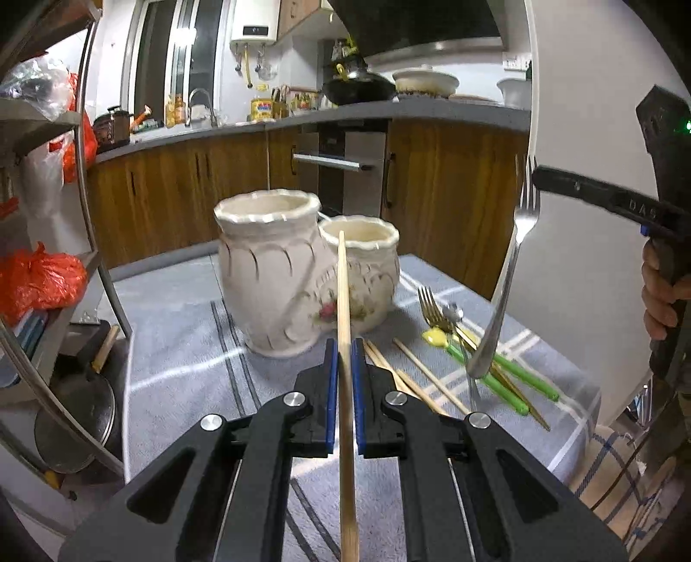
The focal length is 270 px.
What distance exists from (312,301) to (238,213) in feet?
0.329

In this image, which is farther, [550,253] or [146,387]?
[550,253]

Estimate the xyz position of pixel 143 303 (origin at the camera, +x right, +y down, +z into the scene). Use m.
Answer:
(-1.018, 0.100, 1.085)

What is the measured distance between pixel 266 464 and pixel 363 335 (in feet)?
0.732

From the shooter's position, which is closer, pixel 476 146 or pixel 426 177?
pixel 476 146

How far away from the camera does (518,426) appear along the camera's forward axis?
16.4 cm

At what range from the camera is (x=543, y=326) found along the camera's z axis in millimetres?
313

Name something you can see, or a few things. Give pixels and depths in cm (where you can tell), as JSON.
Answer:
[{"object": "gold fork", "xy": [432, 307], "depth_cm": 31.0}, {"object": "white double vase", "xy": [302, 277], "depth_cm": 19.5}, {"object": "wooden chopstick", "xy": [343, 303], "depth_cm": 14.9}, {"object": "silver fork", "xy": [510, 268]}, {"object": "desk", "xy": [181, 355], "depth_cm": 22.1}]

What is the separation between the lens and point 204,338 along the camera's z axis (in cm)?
24.3

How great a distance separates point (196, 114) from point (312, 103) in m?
0.852

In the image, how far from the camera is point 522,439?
152 mm

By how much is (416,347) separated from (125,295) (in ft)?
5.105

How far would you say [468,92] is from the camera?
83.5 centimetres

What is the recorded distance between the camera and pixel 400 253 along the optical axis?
71.5 centimetres

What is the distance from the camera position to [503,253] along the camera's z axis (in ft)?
1.463

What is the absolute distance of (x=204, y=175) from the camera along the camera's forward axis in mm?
1291

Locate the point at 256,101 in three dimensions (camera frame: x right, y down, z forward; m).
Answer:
(-0.591, -1.262, 1.458)

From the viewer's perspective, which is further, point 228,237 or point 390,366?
point 390,366
